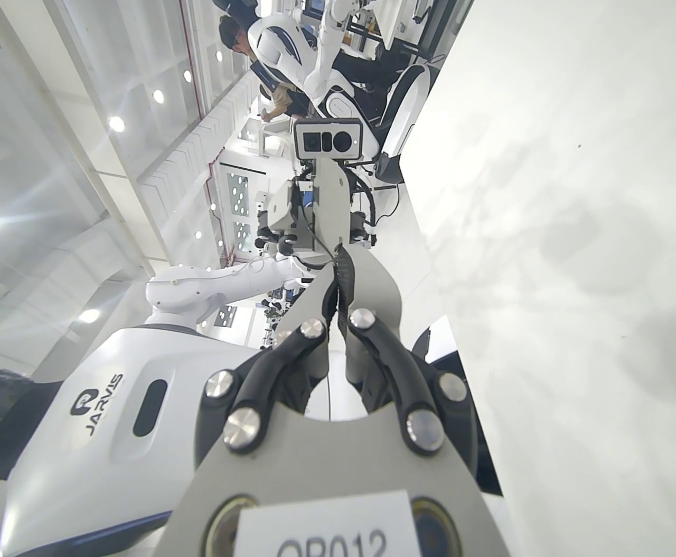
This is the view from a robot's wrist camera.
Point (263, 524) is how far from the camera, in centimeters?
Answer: About 4.5 cm.
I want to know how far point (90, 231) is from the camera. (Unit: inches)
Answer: About 135.5 in.
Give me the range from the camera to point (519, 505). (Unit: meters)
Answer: About 0.182 m.
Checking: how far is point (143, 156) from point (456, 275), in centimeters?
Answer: About 529.1 cm.
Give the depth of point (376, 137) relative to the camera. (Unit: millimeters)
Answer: About 1768 mm.
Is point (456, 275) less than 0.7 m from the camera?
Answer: Yes.
